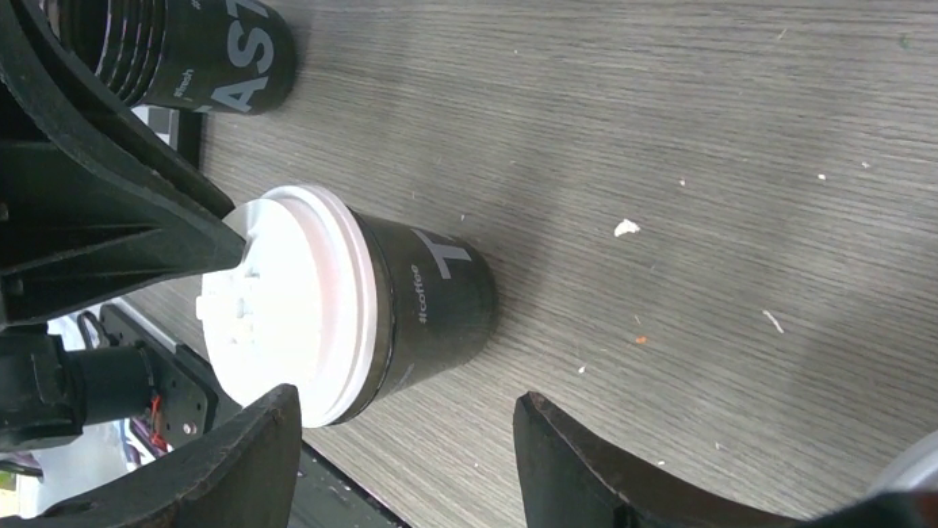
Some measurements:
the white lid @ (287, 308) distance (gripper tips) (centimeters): 7.2
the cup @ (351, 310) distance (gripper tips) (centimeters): 5.2
